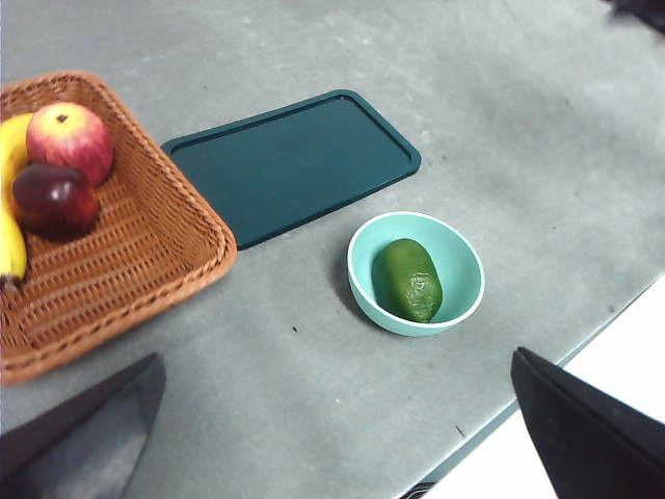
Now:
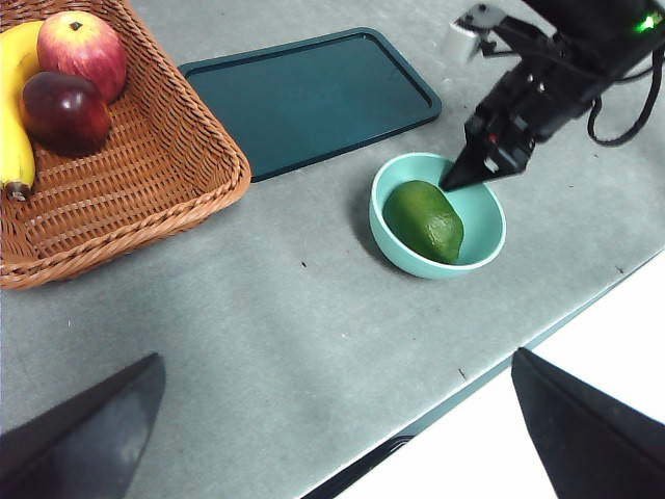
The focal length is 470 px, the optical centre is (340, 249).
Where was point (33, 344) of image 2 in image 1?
hidden
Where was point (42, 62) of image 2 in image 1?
[30, 155]
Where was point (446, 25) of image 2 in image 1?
[420, 79]
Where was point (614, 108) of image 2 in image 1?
[591, 144]
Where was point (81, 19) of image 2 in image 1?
[67, 111]
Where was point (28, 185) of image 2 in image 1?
[20, 276]
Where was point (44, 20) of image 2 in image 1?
[33, 113]
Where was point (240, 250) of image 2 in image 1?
[231, 320]
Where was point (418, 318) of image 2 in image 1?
[412, 376]
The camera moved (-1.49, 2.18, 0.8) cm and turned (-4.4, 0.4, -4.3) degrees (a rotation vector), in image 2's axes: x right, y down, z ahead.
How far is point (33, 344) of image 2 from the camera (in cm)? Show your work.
Same point in image 1: hidden, so can't triangulate
Depth by eye ≈ 33.0 cm
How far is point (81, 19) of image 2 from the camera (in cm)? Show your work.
Same point in image 1: (67, 111)
Lens distortion: small
Without the rotation = (67, 111) rotated by (4.4, -0.4, 4.3) degrees = (68, 49)
Disparity in y = 49 - 19 = 30 px
Pixels from centre = 49 - 249 = -200 px
Depth = (focal length × move down - pixels from centre × move ahead) / disparity = (470 × 2.18 - (-200) × 0.8) / 30 = (1024.6 - (-160)) / 30 = 1184.6 / 30 = 39.5 cm
